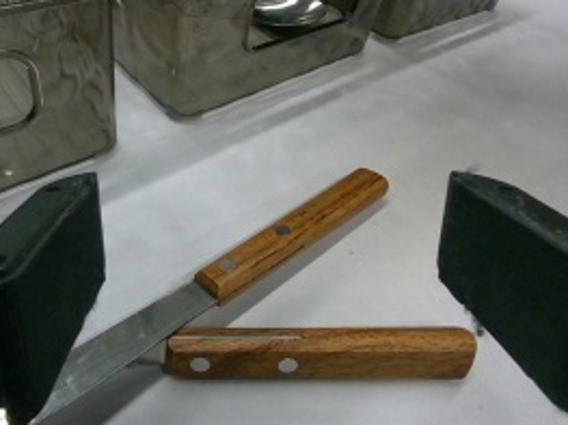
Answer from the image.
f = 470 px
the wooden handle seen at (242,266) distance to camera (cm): 16
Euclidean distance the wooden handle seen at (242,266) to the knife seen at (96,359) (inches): 2
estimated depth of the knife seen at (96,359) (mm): 132
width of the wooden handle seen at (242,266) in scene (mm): 13
